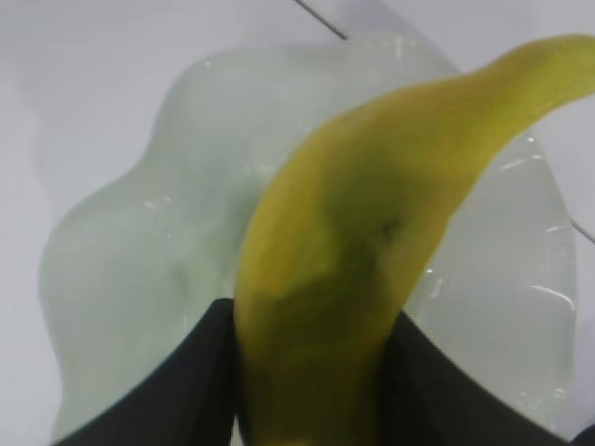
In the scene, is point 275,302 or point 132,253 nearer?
point 275,302

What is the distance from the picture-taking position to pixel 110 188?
194 millimetres

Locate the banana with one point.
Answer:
(375, 245)

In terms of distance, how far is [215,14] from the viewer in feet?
0.660

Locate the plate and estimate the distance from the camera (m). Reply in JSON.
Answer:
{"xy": [132, 273], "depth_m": 0.198}

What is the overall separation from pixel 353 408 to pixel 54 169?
5.94 inches

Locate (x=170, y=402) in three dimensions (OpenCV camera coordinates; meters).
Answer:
(-0.020, 0.028, 0.076)

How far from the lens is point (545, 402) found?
28.4 centimetres

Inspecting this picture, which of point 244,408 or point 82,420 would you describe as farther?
point 82,420

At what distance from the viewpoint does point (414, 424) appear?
83mm

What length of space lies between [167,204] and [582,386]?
276 millimetres

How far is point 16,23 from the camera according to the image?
0.178 metres

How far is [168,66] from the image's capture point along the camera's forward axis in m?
0.197

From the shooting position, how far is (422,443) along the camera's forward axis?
7.8 centimetres

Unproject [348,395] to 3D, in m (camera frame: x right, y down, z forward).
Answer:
(0.010, 0.034, 0.095)

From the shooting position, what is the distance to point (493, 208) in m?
0.227

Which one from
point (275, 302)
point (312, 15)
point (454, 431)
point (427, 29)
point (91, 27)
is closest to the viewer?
point (454, 431)

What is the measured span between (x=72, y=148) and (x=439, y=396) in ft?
0.545

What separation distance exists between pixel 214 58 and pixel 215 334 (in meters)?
0.139
